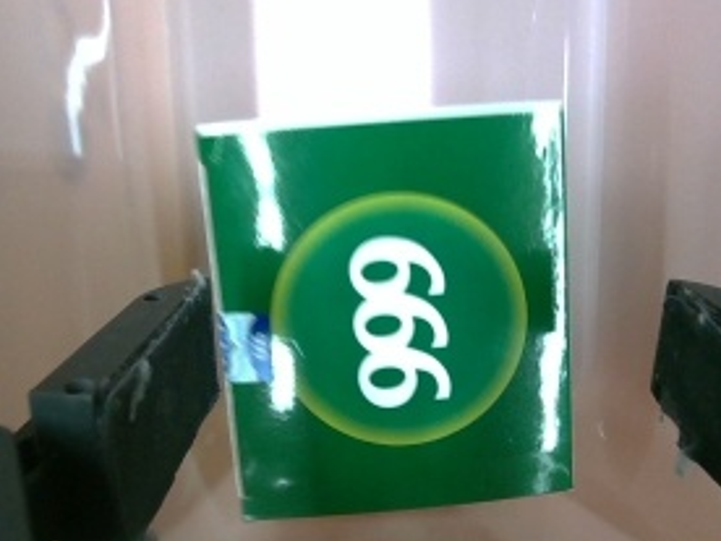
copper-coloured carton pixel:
Copper-coloured carton not visible
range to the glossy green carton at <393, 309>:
13.1 cm
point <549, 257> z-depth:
12.2 cm
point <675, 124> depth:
17.3 cm
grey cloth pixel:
Not in frame
